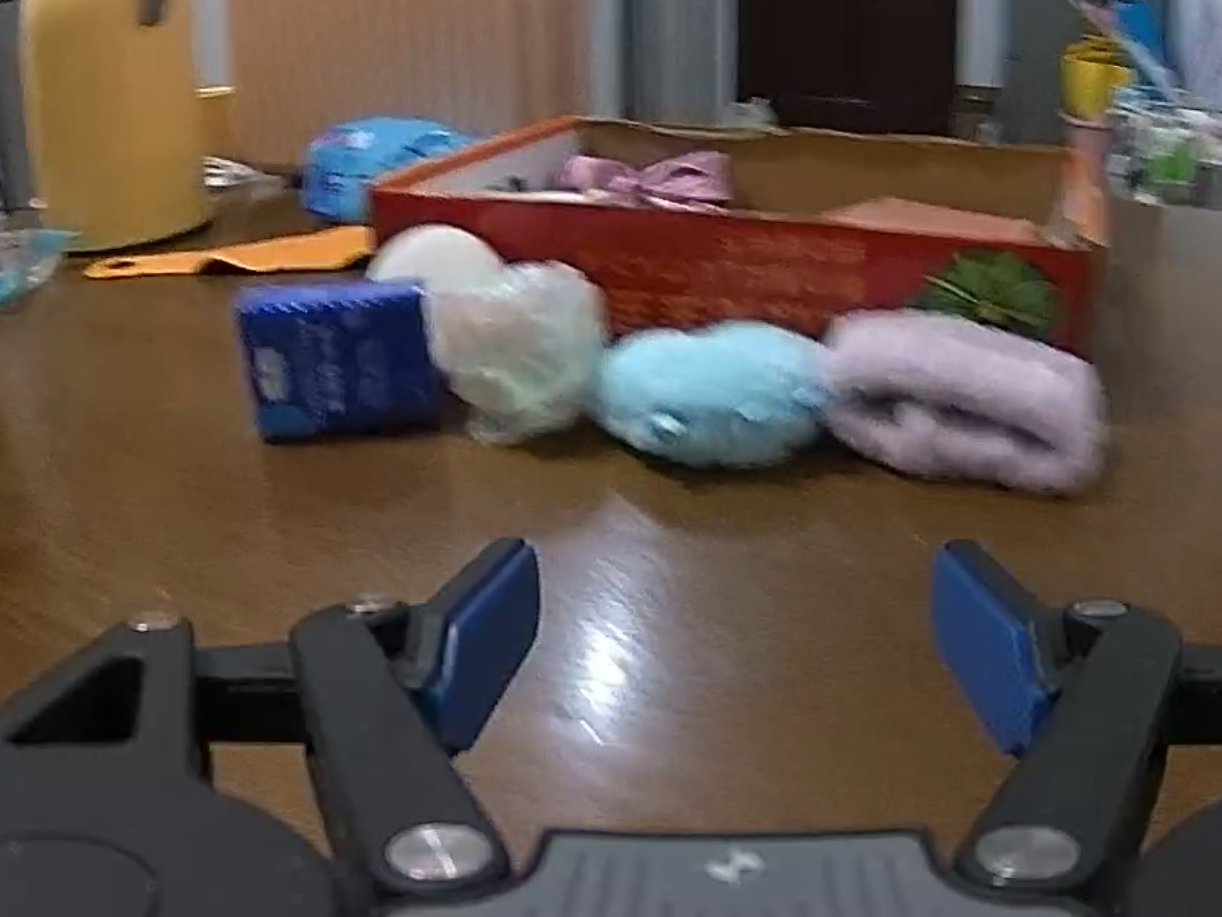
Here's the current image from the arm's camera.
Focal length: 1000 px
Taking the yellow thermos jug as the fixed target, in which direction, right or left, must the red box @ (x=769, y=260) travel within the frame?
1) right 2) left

2) left

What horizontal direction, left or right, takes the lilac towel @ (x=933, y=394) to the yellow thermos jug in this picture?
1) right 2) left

2) left

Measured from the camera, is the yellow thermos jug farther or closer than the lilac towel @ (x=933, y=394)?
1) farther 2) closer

1) farther

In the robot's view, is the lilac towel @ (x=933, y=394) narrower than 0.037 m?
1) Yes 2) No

2) No

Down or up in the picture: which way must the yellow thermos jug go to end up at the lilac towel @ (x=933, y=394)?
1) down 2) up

1) down

